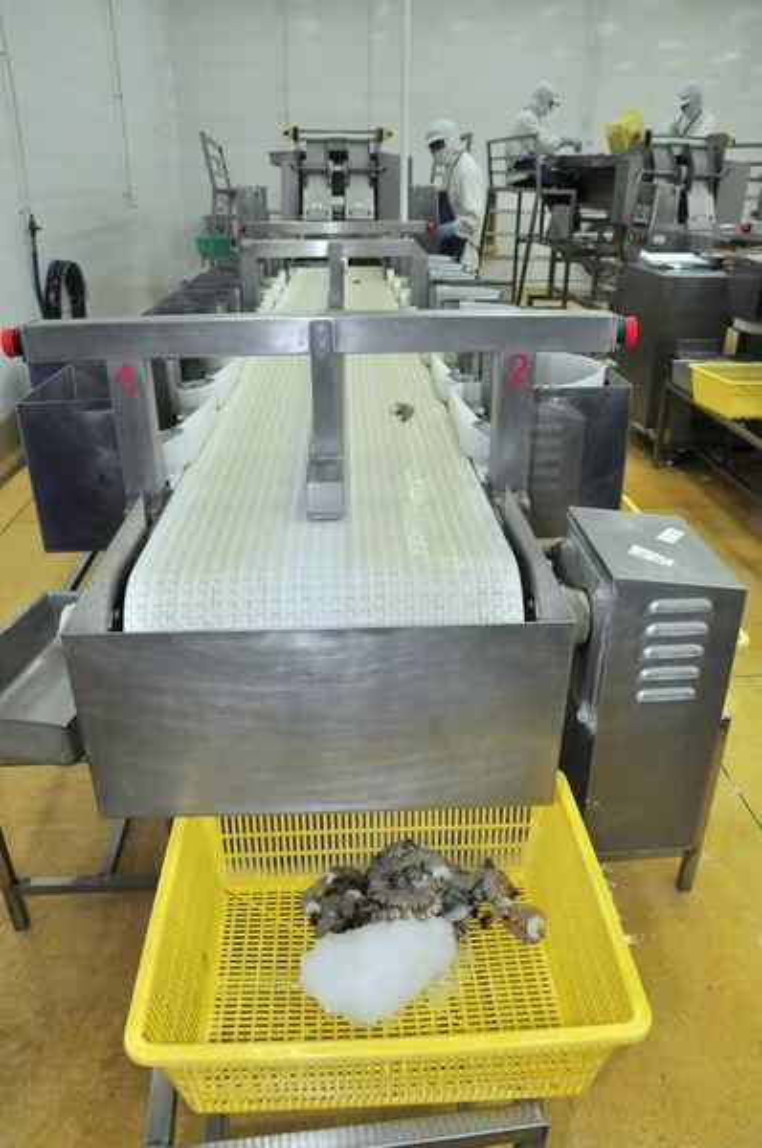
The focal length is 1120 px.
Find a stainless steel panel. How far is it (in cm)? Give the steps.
Location: (320, 708)
Edge pixels: (79, 708), (561, 705)
Size in pixels = √((561 − 79)² + (708 − 705)²) = 482 px
Actual size ≈ 55.3 cm
Distance = focal length × actual size ÷ size in pixels = 1120 × 55.3 ÷ 482 = 128.5 cm
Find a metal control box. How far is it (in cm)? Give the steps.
Location: (648, 678)
Edge pixels: (644, 850), (648, 517)
Size in pixels = √((648 − 644)² + (850 − 517)²) = 333 px
Actual size ≈ 46.6 cm
Distance = focal length × actual size ÷ size in pixels = 1120 × 46.6 ÷ 333 = 156.7 cm
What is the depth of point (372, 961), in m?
1.444
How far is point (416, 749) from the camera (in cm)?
130.6
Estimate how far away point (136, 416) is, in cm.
140.5
